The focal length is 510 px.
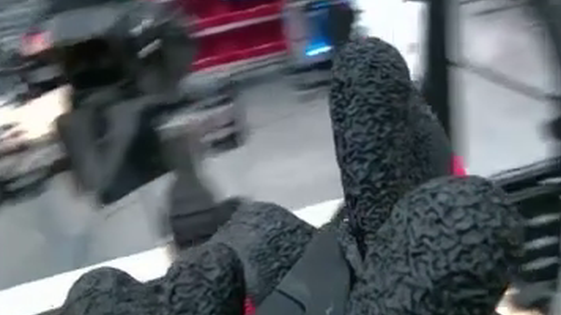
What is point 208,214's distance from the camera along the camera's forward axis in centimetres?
66.7

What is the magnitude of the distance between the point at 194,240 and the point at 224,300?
584mm

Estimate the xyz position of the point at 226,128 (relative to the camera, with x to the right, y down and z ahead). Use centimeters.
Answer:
(-4.0, -2.2, 38.9)

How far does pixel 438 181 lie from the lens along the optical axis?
0.066 meters

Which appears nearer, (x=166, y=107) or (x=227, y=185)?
(x=166, y=107)

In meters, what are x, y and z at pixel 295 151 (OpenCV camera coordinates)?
(0.103, -0.035, 3.375)

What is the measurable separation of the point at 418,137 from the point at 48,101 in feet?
8.325

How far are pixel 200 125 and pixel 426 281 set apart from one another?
32.8cm

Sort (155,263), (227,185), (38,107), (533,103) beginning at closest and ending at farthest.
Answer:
(155,263), (38,107), (227,185), (533,103)

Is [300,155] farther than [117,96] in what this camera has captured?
Yes

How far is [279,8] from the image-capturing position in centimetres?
466.6

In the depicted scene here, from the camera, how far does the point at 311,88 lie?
4561 mm

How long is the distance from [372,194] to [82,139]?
0.987ft

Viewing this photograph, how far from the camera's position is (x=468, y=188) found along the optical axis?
0.208 ft

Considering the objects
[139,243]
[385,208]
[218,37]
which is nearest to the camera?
[385,208]

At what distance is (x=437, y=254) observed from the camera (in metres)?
0.061

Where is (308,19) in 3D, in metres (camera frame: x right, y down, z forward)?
(0.251, -1.226, 4.560)

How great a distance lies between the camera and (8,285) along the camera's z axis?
251.5cm

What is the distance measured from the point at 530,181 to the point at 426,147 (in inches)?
32.52

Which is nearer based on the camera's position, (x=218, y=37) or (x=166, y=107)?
(x=166, y=107)

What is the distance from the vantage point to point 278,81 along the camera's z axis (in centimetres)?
493.5

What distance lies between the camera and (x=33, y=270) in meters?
2.604

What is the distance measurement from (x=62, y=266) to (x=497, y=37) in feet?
14.241
